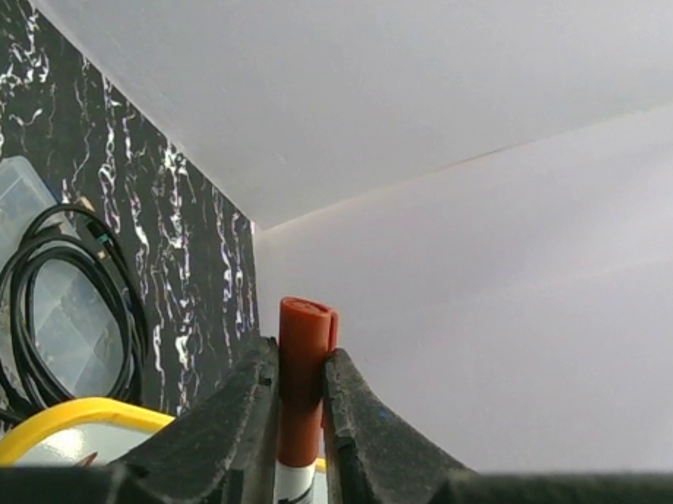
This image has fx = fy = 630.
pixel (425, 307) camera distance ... 0.950 m
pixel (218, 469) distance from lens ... 0.078 m
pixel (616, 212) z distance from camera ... 0.910 m
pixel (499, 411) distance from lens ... 0.856 m
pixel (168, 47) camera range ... 0.720 m
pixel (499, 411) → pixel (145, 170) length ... 0.558 m
